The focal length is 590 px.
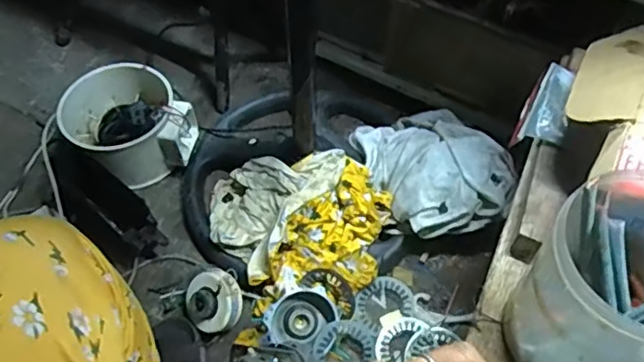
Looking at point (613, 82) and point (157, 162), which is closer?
point (613, 82)

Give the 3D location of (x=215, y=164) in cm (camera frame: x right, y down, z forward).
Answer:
(-19.1, -2.9, 105.9)

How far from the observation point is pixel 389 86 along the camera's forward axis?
1.129 m

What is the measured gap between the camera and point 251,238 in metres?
0.934

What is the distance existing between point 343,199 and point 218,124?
1.056 feet

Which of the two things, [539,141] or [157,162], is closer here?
[539,141]

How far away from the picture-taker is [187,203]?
3.353ft

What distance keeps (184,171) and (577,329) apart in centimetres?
76.2

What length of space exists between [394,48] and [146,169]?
19.78 inches

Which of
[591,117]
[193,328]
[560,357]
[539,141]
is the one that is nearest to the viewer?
[560,357]

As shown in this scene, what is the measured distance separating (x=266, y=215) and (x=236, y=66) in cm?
41.3

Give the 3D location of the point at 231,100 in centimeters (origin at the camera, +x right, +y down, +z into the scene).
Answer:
(-17.8, -15.9, 115.7)

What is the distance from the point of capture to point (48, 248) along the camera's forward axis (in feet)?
1.542

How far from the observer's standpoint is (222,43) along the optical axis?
110.8 centimetres

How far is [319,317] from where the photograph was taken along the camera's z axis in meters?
0.890

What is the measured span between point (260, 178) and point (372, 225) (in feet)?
0.664

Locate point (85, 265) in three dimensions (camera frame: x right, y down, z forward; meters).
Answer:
(-0.200, 0.071, 0.493)

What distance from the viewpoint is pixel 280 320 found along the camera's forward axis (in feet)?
2.902

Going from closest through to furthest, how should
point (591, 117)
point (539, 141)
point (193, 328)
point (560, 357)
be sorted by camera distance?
1. point (560, 357)
2. point (591, 117)
3. point (539, 141)
4. point (193, 328)

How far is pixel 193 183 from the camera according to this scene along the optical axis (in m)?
1.043

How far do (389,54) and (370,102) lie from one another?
9.9 cm

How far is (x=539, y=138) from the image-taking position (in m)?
0.675

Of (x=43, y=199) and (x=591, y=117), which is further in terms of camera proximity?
(x=43, y=199)
